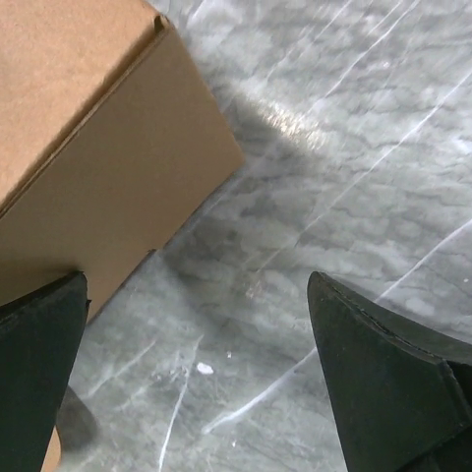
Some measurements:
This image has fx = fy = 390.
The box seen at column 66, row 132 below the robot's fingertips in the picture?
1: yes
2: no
2: no
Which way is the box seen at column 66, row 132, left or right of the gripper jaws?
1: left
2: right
1: left
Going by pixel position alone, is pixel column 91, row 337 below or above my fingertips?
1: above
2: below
2: below
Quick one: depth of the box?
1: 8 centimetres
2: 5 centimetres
1: 8 centimetres
